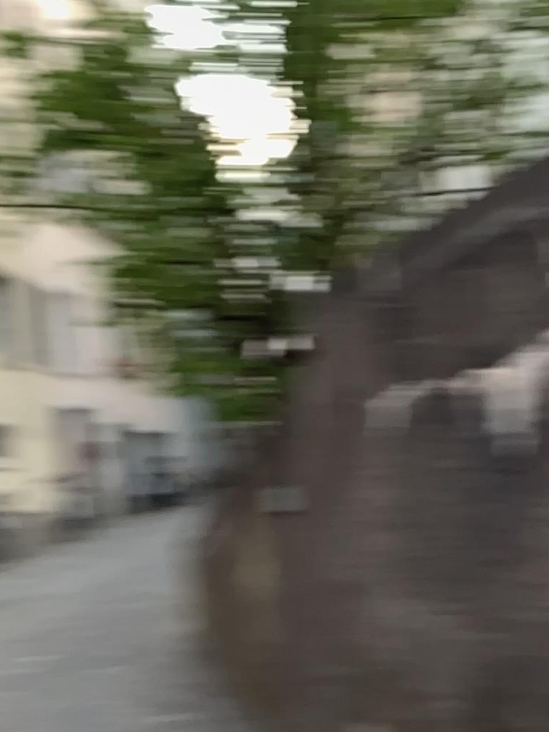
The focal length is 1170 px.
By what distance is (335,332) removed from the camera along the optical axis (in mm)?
4432

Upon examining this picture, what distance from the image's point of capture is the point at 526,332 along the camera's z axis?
340cm

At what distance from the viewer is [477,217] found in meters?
3.63

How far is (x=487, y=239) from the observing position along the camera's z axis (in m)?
3.58

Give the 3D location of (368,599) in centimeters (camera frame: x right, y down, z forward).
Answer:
(34, 84, 418)

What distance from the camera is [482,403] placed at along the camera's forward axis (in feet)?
11.8

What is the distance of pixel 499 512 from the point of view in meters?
3.49

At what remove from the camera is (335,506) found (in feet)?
14.4

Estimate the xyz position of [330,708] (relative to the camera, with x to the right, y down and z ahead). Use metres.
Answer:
(0.22, 1.33, 4.49)

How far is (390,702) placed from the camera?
402 centimetres

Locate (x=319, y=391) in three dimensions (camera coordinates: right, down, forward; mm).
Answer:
(174, 101, 4539)

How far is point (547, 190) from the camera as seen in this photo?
3.32m
